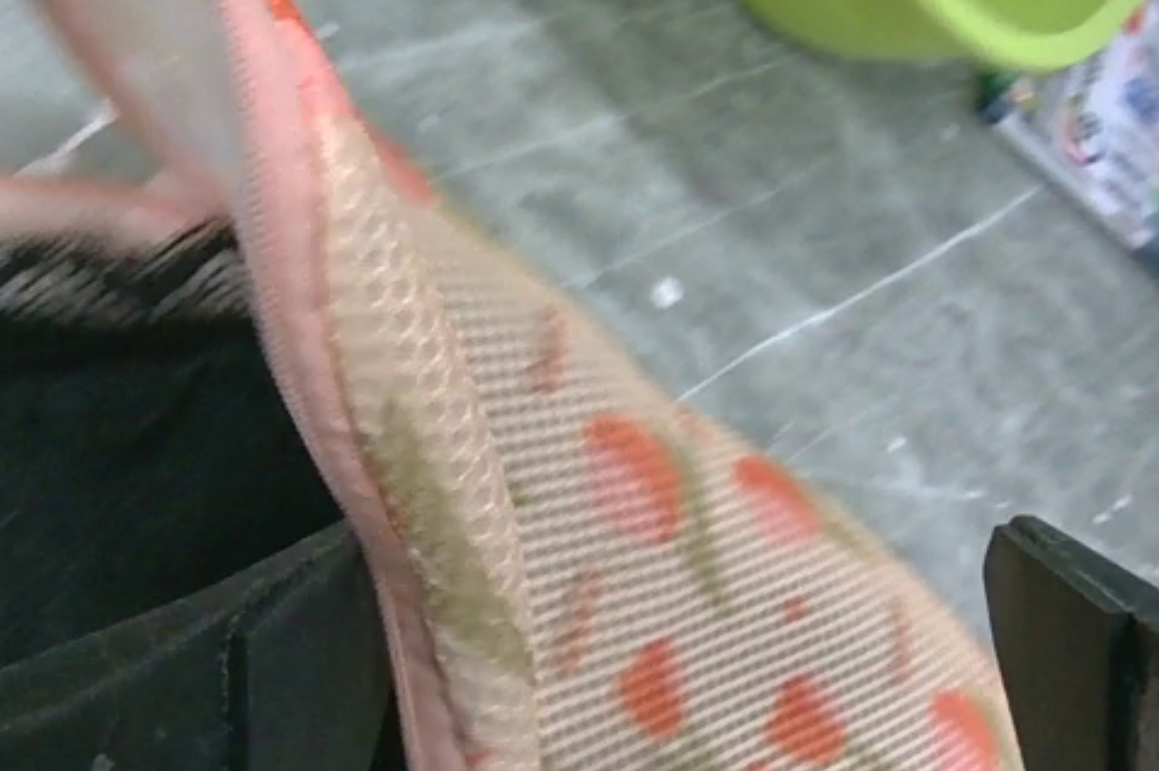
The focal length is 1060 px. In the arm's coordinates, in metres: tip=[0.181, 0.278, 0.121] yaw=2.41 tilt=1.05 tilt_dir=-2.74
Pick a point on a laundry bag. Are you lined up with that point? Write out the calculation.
Laundry bag: at (660, 634)
Going straight down, the gripper lands at: (542, 522)
Offset right in the picture: about 0.026 m
Offset up in the picture: about -0.023 m
Picture right, in the arm's axes = (cos(yaw), sin(yaw)) = (cos(2.41), sin(2.41)) = (-0.744, 0.668)
Picture up, in the arm's axes = (-sin(yaw), cos(yaw)) = (-0.668, -0.744)
Move = offset right * picture right + offset up * picture up = 0.026 * (-0.744, 0.668) + (-0.023) * (-0.668, -0.744) = (-0.004, 0.034) m
Goal = tip + move = (0.181, 0.278) + (-0.004, 0.034) = (0.177, 0.312) m
Length of the move = sqrt((-0.004)^2 + 0.034^2) = 0.034 m
Lined up (within 0.02 m)? 0.034 >= 0.02, so no
